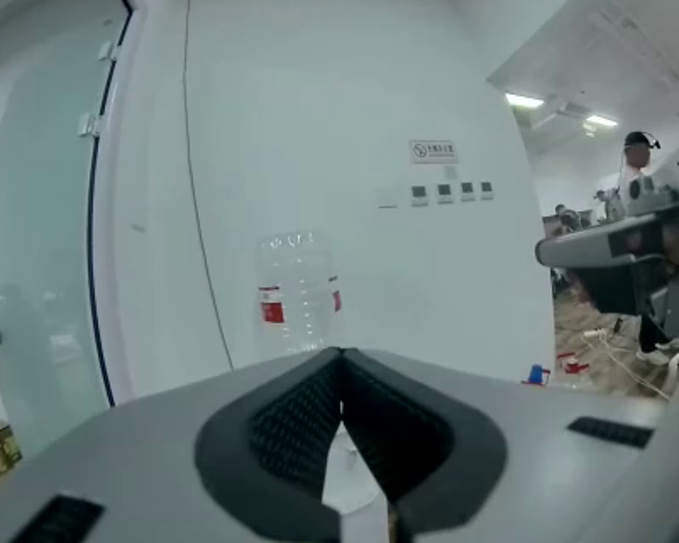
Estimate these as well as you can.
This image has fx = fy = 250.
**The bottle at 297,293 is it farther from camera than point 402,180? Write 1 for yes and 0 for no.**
0

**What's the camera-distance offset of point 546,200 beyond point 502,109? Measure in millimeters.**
Around 2306 mm, I think.

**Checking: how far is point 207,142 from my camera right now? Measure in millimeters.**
It's 885 mm away.

